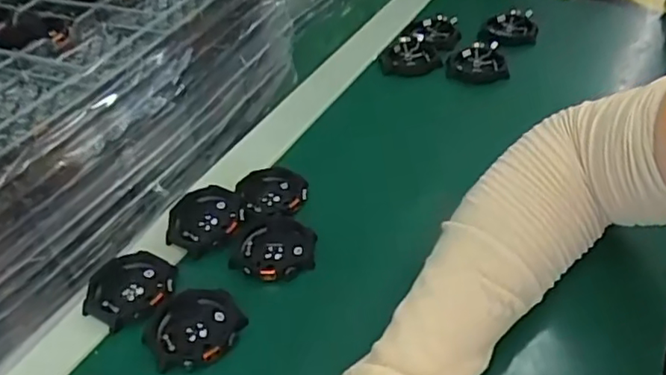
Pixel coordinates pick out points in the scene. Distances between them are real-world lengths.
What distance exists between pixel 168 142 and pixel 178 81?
0.139ft

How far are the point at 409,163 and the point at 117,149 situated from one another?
301mm

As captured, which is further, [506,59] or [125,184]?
[506,59]

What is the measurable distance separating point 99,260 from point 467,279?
234 millimetres

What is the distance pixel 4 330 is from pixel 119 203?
98mm

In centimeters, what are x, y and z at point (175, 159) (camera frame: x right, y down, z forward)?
(-11.1, -2.0, 42.2)

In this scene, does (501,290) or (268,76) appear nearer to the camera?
(501,290)

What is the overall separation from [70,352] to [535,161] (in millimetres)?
292

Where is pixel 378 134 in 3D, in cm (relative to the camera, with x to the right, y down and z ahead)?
(4.2, -4.9, 54.4)

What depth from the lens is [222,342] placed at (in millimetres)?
337

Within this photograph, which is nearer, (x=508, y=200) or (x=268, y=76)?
(x=508, y=200)

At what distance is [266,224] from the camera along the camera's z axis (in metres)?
0.405

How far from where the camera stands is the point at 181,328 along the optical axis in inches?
13.83

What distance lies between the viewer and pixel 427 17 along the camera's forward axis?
608 mm

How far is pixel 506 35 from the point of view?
0.591 m

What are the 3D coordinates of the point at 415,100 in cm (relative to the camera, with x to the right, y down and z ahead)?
(7.3, -7.7, 52.8)

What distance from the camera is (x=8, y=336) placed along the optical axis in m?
0.350

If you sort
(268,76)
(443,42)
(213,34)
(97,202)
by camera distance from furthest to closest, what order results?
(443,42) > (268,76) > (213,34) > (97,202)

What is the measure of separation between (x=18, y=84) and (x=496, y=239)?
0.969 feet

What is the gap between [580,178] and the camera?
1.094 feet

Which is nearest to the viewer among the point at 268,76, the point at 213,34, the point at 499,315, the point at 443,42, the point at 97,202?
the point at 499,315

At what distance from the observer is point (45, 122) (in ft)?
1.084

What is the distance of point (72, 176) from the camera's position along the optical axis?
0.349 m
